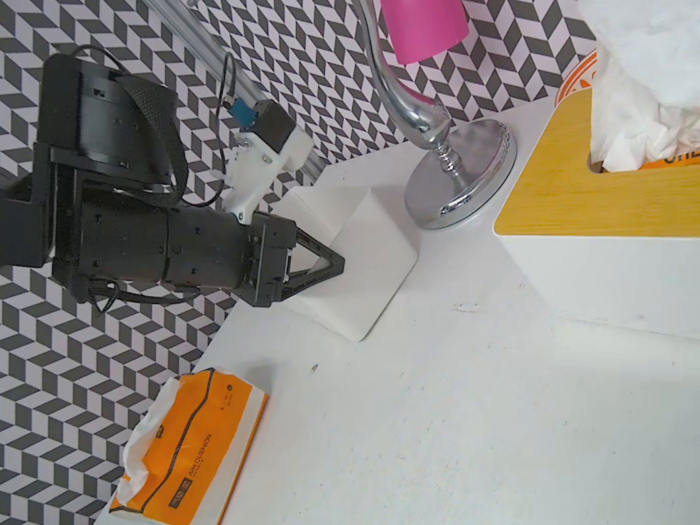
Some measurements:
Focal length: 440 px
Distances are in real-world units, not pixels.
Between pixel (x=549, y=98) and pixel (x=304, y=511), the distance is 48.0 cm.
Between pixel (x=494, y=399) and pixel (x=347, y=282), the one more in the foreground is pixel (x=494, y=399).
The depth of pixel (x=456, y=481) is 29.5 cm.
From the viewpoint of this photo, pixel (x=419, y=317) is 42.1 cm away.
